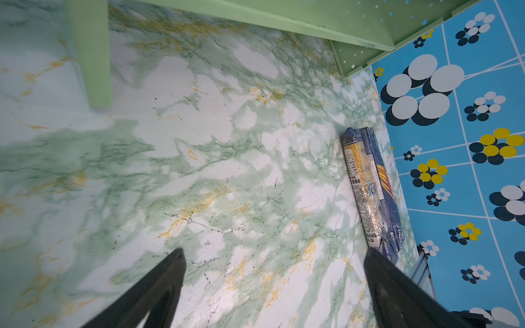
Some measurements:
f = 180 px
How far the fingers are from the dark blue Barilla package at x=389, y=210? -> 425 millimeters.
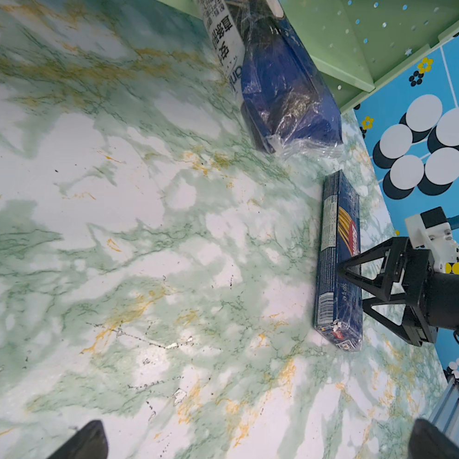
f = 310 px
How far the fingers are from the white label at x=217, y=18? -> 200 millimeters.
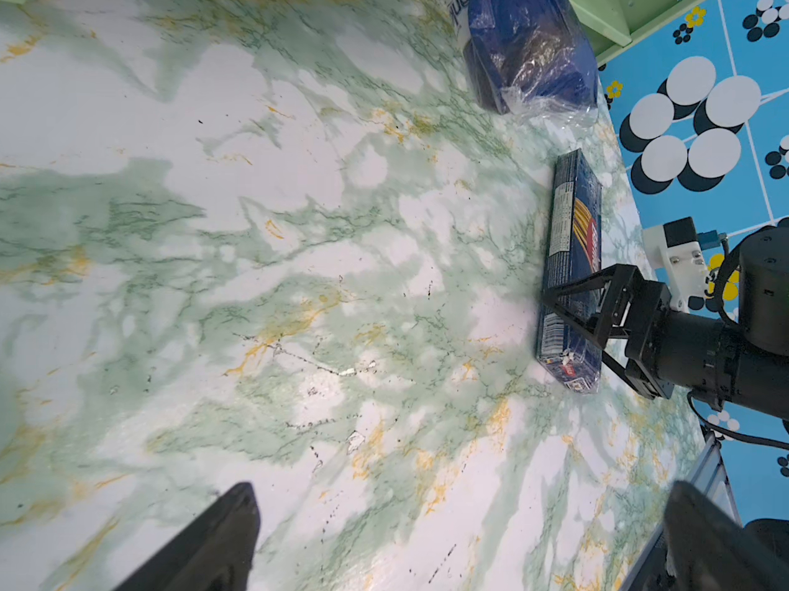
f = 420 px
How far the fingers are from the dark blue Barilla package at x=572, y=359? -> 294 millimeters.
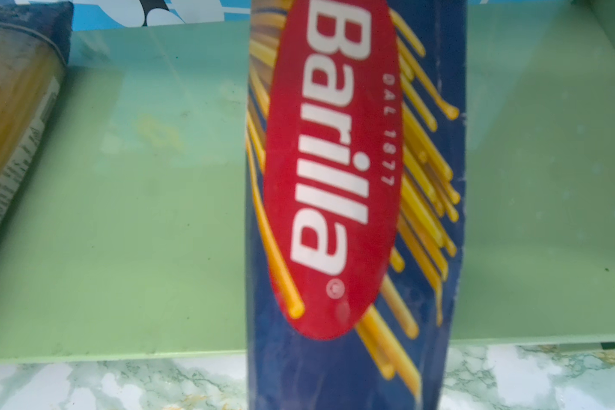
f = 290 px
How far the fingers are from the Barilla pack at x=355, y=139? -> 79 millimeters.
